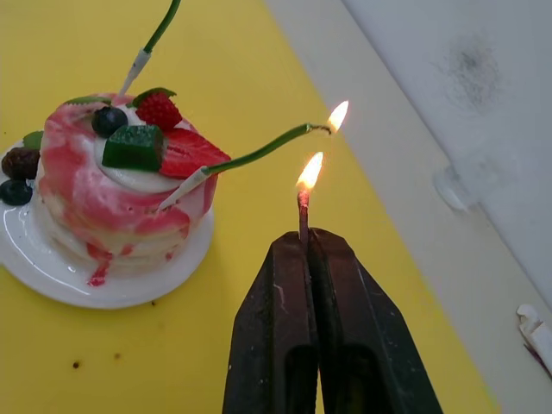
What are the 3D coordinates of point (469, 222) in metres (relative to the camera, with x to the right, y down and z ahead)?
(0.275, 0.021, 0.473)

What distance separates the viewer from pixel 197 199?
0.167 m

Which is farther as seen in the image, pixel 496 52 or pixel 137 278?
pixel 496 52

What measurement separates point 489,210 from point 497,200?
20 millimetres

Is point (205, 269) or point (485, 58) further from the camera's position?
point (485, 58)

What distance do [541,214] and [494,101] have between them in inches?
6.80

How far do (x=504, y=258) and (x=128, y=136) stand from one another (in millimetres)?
529

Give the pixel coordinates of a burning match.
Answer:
[302, 210]

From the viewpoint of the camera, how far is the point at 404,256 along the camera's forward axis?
1.080 ft

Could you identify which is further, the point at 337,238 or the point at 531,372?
the point at 531,372

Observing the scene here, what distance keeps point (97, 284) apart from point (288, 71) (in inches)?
12.49

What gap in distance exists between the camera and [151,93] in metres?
0.156

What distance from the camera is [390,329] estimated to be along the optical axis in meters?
0.064

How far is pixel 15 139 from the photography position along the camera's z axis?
0.192m

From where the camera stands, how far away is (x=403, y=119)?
52.1 centimetres

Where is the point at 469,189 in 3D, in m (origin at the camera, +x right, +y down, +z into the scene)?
(0.266, -0.025, 0.457)

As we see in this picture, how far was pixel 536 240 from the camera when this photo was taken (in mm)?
471

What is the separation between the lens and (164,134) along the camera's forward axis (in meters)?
0.154
